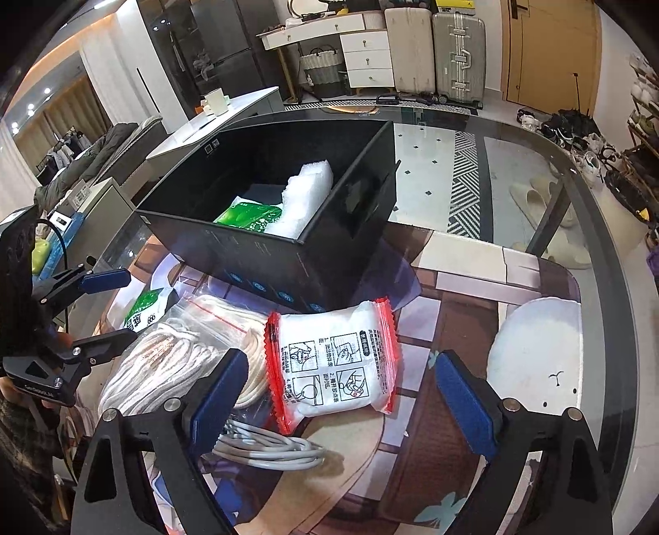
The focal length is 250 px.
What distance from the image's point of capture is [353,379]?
107 mm

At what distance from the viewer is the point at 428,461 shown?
100mm

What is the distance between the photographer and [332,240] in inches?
4.43

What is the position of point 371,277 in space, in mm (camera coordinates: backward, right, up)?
(-165, 19, 5)

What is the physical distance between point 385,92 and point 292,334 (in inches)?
80.13

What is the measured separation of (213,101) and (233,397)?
1.255m

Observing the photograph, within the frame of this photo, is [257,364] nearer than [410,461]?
No

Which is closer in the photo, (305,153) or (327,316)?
(327,316)

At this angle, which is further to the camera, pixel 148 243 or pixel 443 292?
pixel 148 243

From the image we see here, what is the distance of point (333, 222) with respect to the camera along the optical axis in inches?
4.25

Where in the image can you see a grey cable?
[267, 448]

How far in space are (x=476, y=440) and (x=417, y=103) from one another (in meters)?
1.871

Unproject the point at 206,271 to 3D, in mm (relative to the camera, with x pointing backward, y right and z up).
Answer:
(-188, -113, 11)

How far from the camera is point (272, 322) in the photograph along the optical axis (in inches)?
5.00

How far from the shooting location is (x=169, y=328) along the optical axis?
124 mm

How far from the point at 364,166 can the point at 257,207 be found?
123 mm

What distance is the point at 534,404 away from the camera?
0.101 metres

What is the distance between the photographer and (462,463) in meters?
0.095
